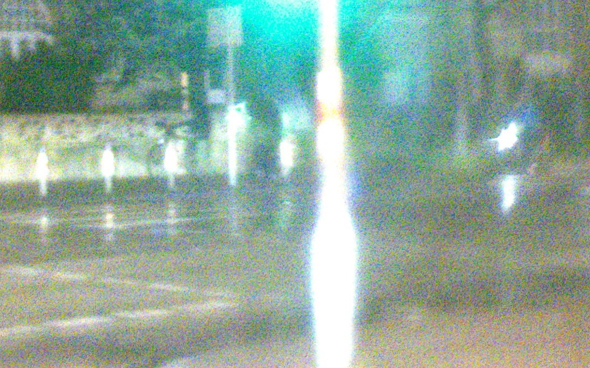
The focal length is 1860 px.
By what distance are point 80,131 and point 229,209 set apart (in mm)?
27444

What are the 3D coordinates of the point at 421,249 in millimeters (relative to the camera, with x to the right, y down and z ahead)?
(696, 362, 10308)

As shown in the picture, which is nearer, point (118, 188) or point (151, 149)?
point (118, 188)

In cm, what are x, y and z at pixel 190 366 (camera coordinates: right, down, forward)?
(-62, 106, 1094)

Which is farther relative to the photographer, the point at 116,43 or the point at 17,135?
the point at 116,43

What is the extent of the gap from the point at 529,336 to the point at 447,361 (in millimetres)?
1405

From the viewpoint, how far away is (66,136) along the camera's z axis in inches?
1464

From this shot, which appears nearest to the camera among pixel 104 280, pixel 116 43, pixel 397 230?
pixel 397 230

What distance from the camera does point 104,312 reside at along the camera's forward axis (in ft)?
47.7

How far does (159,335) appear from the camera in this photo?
523 inches

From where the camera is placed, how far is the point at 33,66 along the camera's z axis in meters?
41.3

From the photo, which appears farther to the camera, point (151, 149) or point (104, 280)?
point (151, 149)

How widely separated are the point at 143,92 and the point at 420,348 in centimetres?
3515

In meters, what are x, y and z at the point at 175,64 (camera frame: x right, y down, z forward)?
(-2.49, -2.49, 38.96)

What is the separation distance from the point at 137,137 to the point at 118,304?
77.9ft

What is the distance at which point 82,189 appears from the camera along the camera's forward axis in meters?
37.2

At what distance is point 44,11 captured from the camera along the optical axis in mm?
42111

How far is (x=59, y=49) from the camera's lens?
42.0 m

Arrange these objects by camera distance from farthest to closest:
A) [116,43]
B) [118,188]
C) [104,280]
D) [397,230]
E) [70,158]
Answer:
[116,43] → [70,158] → [118,188] → [104,280] → [397,230]

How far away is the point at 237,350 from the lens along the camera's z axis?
11702mm

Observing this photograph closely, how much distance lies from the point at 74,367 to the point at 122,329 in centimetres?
215

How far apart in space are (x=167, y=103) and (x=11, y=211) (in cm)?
1525

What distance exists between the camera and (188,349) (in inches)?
474
